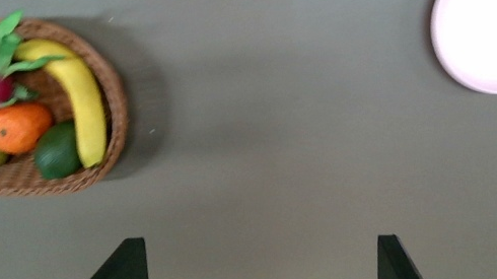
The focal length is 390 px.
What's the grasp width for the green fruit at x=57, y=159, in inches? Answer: ~2.1 inches.
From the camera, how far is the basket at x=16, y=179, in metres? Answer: ~0.563 metres.
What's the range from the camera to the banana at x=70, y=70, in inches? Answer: ~20.2 inches.
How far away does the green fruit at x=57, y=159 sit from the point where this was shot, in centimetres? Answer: ~52.1 centimetres.
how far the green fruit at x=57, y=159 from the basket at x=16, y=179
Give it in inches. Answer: ~4.0 inches.
